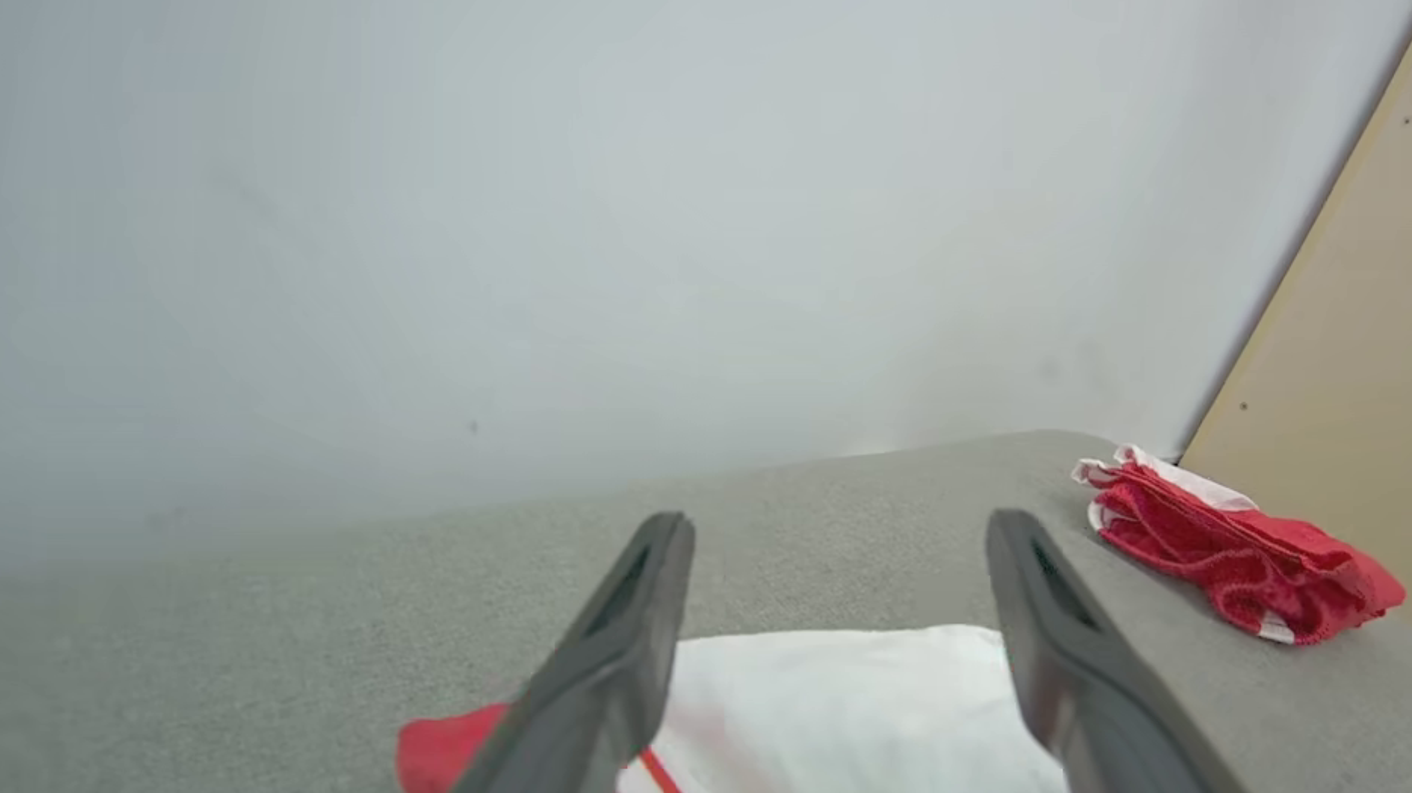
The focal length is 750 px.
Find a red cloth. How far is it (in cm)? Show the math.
Position in the image: (1275, 568)
Edges: (1224, 620), (1262, 513)
Size in pixels = sqrt((1262 - 1224)^2 + (620 - 513)^2) = 114 px
Actual size ≈ 6.7 cm
Depth = focal length * actual size / size in pixels = 750 * 6.7 / 114 = 44.1 cm
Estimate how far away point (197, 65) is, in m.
0.389
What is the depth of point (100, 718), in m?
0.236
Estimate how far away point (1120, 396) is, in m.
1.014
